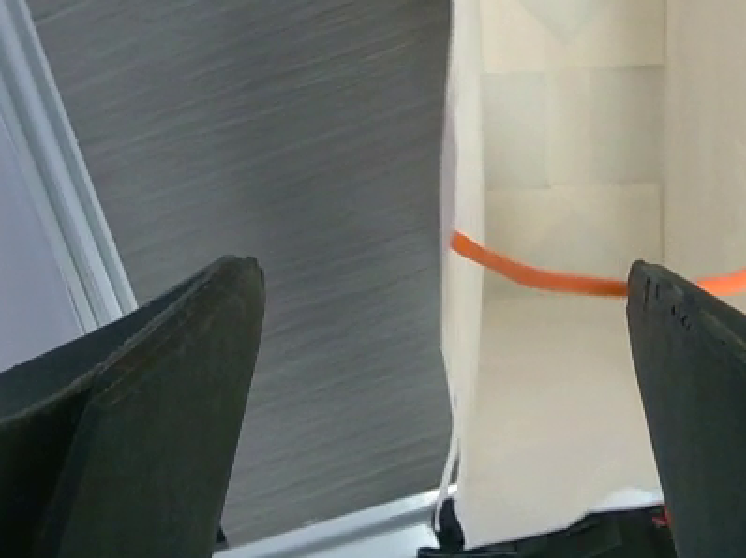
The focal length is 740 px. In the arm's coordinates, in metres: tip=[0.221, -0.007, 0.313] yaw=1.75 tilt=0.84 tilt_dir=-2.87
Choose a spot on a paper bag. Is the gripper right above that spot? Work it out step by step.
Paper bag: pixel (638, 111)
Spot straight below the gripper: (457, 247)
Gap right in the picture ≈ 0.084 m
Gap up in the picture ≈ 0.046 m
Picture right, in the arm's axes = (cos(yaw), sin(yaw)) = (cos(1.75), sin(1.75)) = (-0.178, 0.984)
Picture up, in the arm's axes = (-sin(yaw), cos(yaw)) = (-0.984, -0.178)
Move = gap right · picture right + gap up · picture up = 0.084 · (-0.178, 0.984) + 0.046 · (-0.984, -0.178) = (-0.060, 0.074) m
Target = tip + move = (0.221, -0.007) + (-0.060, 0.074) = (0.161, 0.067) m
Distance to move = √((-0.060)² + 0.074²) = 0.095 m
Lined up (within 0.02 m)? 0.095 ≥ 0.02, so no
